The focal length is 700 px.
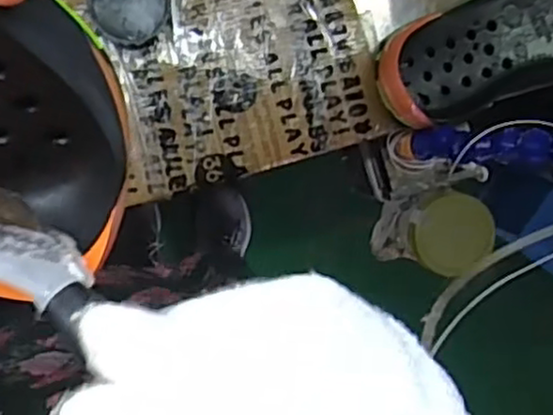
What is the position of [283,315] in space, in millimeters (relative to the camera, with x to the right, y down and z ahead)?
(1, 28, 186)

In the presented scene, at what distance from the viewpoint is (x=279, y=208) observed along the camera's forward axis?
4.185 ft

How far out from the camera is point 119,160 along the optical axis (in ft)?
0.68

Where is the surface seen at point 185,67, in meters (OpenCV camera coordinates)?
(-0.073, -0.111, 0.552)

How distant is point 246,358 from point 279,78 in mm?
412

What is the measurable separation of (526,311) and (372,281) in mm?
537

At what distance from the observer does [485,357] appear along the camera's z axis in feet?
5.64

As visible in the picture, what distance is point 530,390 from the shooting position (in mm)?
1633

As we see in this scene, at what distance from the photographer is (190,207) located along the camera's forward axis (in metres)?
1.25

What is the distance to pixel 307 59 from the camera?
566 mm

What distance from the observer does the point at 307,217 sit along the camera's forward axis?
49.52 inches

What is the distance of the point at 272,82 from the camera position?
0.56 m

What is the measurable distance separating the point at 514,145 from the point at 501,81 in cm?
10.0

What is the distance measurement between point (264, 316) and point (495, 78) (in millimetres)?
441

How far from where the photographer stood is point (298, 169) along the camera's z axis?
125.8 cm

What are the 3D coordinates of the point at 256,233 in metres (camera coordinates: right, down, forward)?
(-0.038, 0.047, 1.292)

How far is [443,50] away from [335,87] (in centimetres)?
8.8

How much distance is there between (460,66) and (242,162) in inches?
7.39
